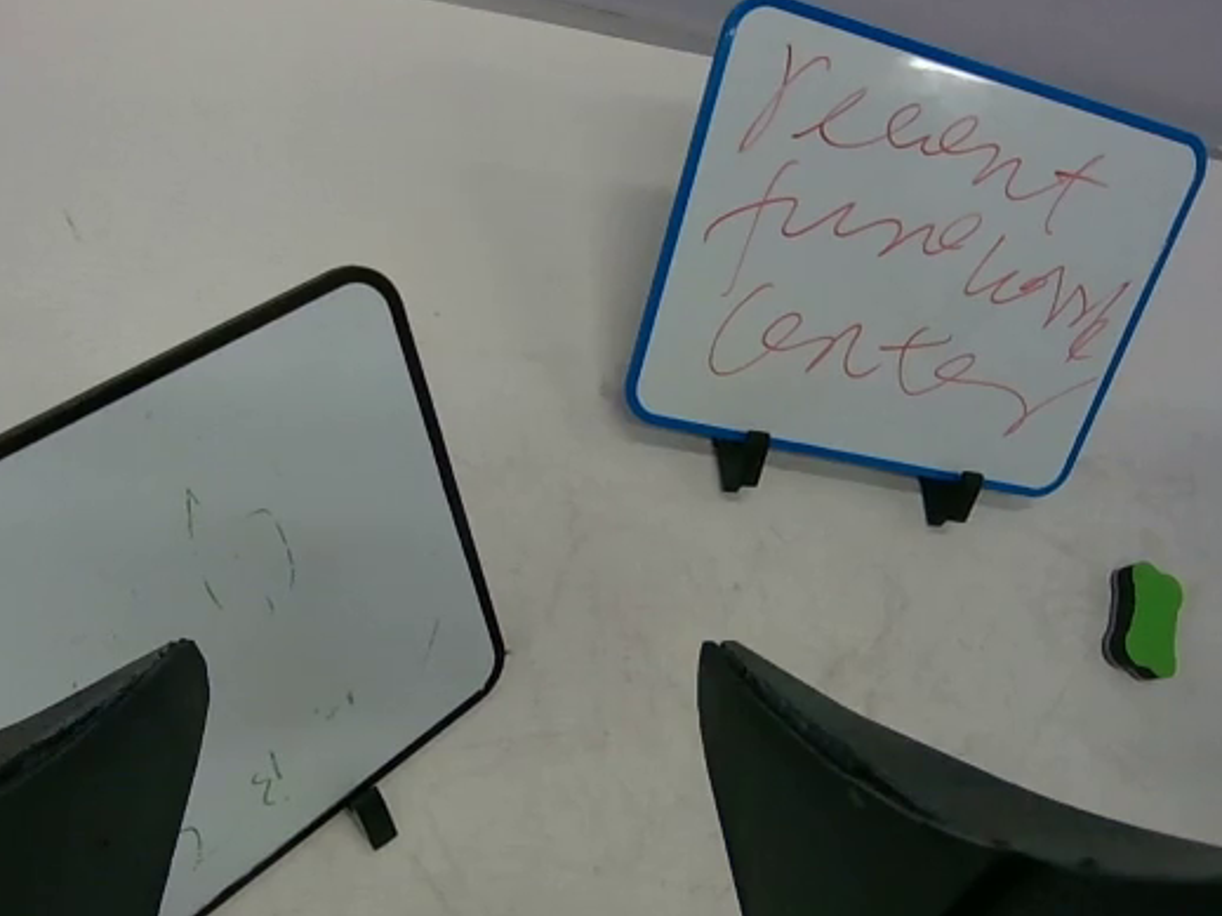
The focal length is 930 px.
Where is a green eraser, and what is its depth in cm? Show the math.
Location: (1145, 594)
Opposite edges: (1109, 617), (1175, 624)
Span in pixels = √((1175 − 1109)² + (624 − 617)²) = 66 px
True span ≈ 4.1 cm
Distance from the camera = focal length × true span ÷ span in pixels = 930 × 4.1 ÷ 66 = 57.8 cm
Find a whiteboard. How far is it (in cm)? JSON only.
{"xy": [921, 239], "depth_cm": 49.2}
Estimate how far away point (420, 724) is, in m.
0.413
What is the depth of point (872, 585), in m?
0.543
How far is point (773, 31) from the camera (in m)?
0.437
